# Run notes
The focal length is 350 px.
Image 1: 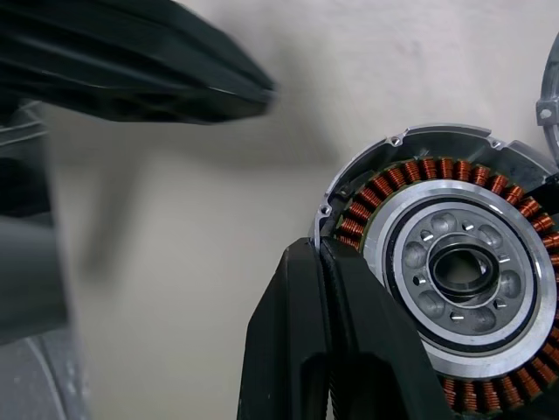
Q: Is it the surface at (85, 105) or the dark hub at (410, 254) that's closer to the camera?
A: the surface at (85, 105)
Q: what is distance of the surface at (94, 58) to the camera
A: roughly 3.0 in
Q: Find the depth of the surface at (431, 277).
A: roughly 4.1 in
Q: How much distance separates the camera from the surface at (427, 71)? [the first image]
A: roughly 6.1 in
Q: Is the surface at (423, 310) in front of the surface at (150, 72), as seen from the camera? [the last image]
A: no
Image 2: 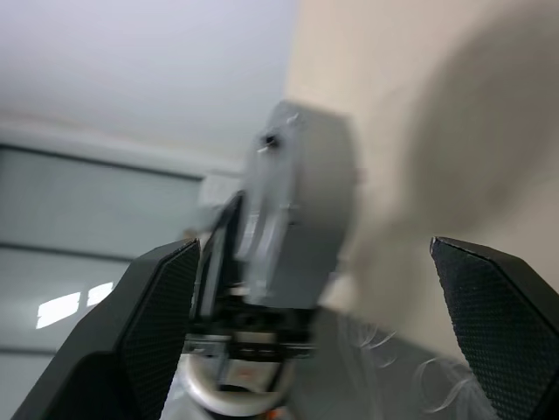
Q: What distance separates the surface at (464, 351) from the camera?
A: roughly 3.3 in
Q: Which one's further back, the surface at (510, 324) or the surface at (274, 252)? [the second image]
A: the surface at (274, 252)
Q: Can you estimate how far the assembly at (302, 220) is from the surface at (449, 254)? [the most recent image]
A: roughly 1.6 in
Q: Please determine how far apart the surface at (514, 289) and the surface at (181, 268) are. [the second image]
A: roughly 2.8 in
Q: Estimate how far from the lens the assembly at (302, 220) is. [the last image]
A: roughly 3.5 in
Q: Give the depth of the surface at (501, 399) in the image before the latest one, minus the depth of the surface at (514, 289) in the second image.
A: 1.1 in
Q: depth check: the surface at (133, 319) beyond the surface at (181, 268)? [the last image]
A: no
